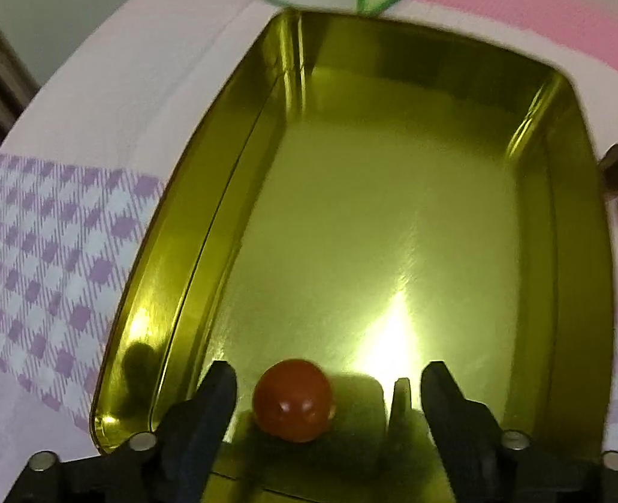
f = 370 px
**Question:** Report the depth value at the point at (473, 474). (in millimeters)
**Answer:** Around 64mm

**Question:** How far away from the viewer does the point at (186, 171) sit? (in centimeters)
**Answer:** Around 14.1cm

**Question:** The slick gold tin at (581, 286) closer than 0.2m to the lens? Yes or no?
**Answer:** Yes

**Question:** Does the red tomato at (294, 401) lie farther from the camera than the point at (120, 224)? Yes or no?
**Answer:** No

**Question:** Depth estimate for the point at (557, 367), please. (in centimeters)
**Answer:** Around 13.4cm

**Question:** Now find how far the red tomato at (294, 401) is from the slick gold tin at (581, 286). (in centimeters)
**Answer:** Around 13.3cm

